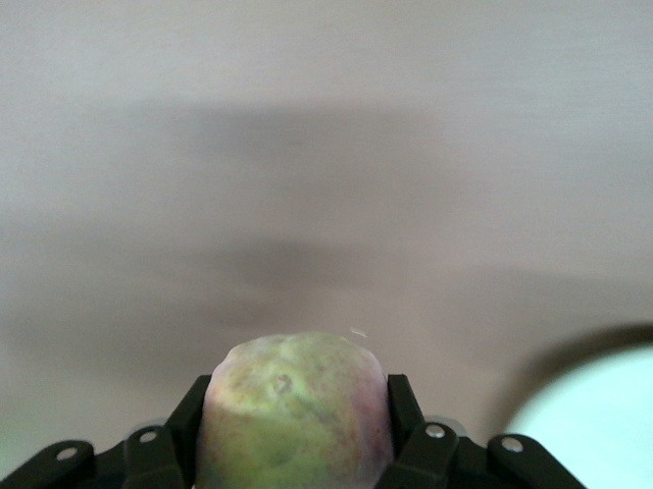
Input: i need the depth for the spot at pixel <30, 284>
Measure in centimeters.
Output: about 37.1 centimeters
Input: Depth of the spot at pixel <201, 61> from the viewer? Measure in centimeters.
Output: about 26.8 centimeters
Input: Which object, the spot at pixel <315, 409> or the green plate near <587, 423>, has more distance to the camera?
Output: the green plate near <587, 423>
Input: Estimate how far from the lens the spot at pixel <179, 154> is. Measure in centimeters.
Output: about 29.4 centimeters
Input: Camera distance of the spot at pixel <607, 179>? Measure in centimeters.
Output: about 23.7 centimeters
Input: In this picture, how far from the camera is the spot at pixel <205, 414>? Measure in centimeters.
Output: about 12.6 centimeters
